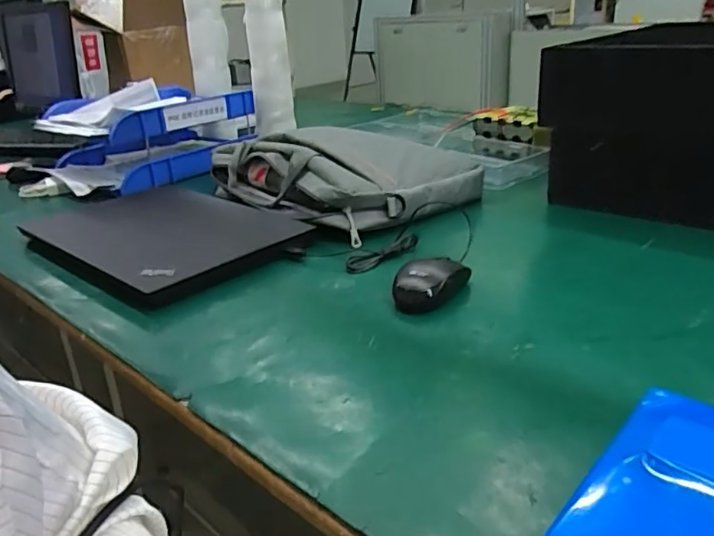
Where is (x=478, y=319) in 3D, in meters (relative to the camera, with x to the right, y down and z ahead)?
(0.125, 0.052, 0.608)

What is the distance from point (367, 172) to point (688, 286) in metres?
0.432

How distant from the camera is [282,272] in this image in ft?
2.359

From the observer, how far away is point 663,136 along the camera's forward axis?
2.535ft

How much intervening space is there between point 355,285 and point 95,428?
15.73 inches

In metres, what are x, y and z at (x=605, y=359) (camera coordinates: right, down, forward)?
(0.218, 0.079, 0.518)

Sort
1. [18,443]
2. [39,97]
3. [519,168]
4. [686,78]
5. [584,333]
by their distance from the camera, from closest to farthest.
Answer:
1. [18,443]
2. [584,333]
3. [686,78]
4. [519,168]
5. [39,97]

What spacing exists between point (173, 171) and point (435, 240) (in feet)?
1.873

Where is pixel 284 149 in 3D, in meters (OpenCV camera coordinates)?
(-0.114, -0.187, 0.904)

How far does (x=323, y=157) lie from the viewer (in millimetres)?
850

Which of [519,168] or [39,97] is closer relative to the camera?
[519,168]

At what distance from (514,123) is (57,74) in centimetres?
113.1

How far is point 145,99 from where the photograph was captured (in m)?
1.255

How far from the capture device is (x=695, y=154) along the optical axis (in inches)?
29.86

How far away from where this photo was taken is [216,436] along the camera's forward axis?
0.446 m

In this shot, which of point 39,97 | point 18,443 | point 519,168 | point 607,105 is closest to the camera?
point 18,443

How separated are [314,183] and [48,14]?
0.995 meters

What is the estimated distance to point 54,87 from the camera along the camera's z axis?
1.467 metres

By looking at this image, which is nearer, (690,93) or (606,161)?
(690,93)

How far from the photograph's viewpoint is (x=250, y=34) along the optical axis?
1216 mm

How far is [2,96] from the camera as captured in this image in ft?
6.296

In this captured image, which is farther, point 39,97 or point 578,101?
point 39,97

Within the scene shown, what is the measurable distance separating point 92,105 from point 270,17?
399 millimetres
